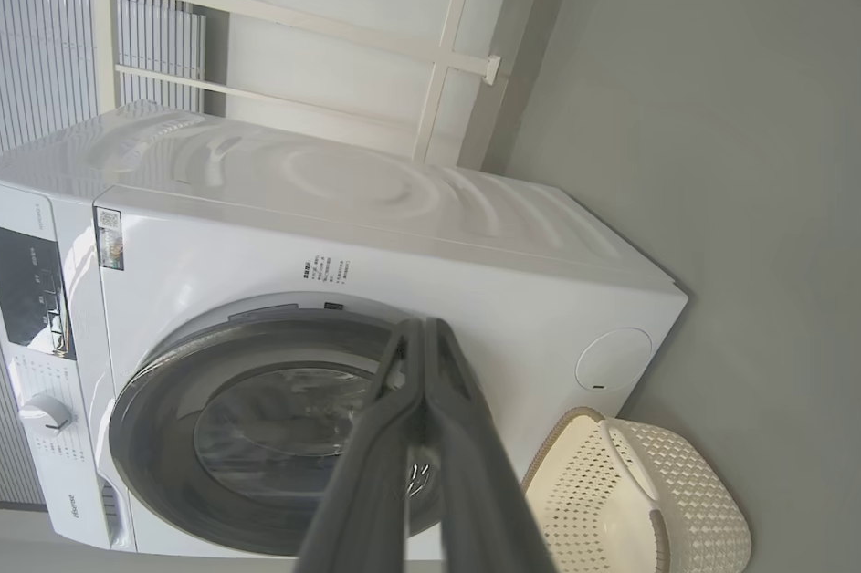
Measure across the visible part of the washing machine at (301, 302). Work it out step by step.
Real size ≈ 89.7 cm
Edge pixels: (13, 389), (592, 216)
Size in pixels = √((592 - 13)² + (389 - 216)²) = 604 px
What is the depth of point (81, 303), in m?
0.472
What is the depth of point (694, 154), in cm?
62.1
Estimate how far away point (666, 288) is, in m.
0.575
